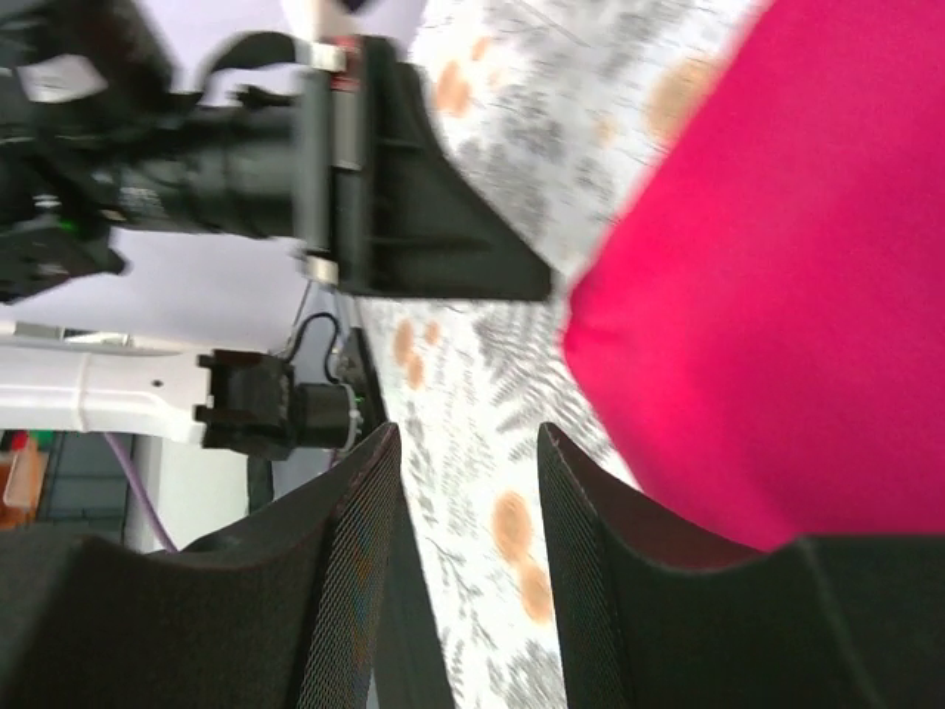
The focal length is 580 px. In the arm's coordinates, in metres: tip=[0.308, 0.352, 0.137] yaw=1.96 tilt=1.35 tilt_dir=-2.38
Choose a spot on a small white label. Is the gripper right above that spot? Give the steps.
Small white label: pixel (67, 77)
Where the gripper would land: (698, 455)
Error right in the picture ≈ -0.081 m
Error up in the picture ≈ 0.124 m
Picture right, in the arm's axes = (cos(yaw), sin(yaw)) = (cos(1.96), sin(1.96)) = (-0.379, 0.925)
Picture up, in the arm's axes = (-sin(yaw), cos(yaw)) = (-0.925, -0.379)
Move = error right × picture right + error up × picture up = -0.081 × (-0.379, 0.925) + 0.124 × (-0.925, -0.379) = (-0.084, -0.122) m
Target = tip + move = (0.308, 0.352) + (-0.084, -0.122) = (0.224, 0.230) m
Distance to move = √((-0.084)² + (-0.122)²) = 0.148 m
Lined up (within 0.02 m)? 0.148 ≥ 0.02, so no
